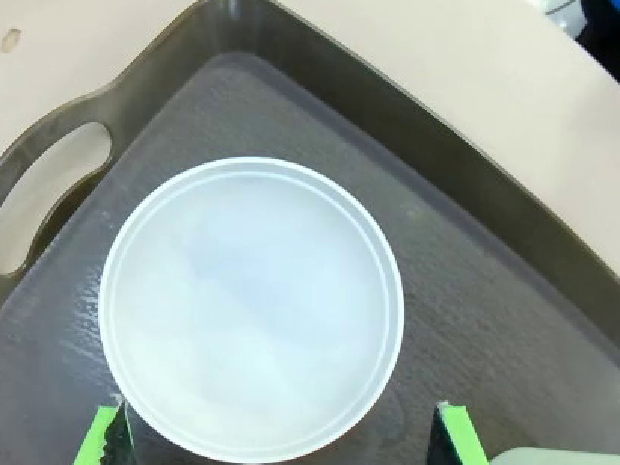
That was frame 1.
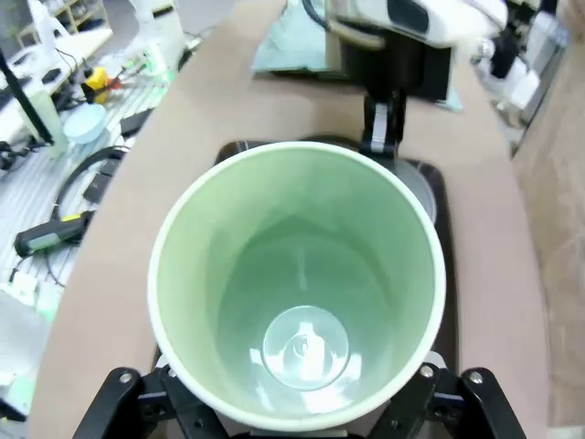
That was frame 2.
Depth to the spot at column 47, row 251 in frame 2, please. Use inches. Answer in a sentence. The distance from the camera to the spot at column 47, row 251 in frame 2 is 20.3 inches.
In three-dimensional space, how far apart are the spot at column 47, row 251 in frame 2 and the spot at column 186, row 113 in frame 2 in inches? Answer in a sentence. The distance from the spot at column 47, row 251 in frame 2 to the spot at column 186, row 113 in frame 2 is 15.0 inches.
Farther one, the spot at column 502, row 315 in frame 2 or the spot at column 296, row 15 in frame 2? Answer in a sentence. In terms of distance to the camera, between the spot at column 502, row 315 in frame 2 and the spot at column 296, row 15 in frame 2 the larger belongs to the spot at column 296, row 15 in frame 2.
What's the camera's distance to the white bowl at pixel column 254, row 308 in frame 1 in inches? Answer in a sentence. The distance between the lens and the white bowl at pixel column 254, row 308 in frame 1 is 9.4 inches.
